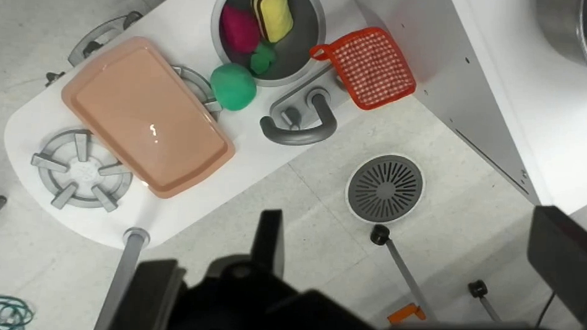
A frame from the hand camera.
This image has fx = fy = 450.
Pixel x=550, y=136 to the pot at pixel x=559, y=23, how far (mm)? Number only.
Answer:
98
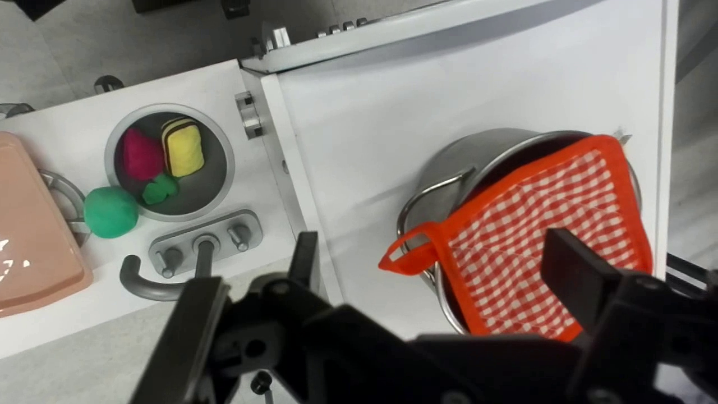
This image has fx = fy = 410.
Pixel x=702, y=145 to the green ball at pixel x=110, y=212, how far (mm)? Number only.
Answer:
1751
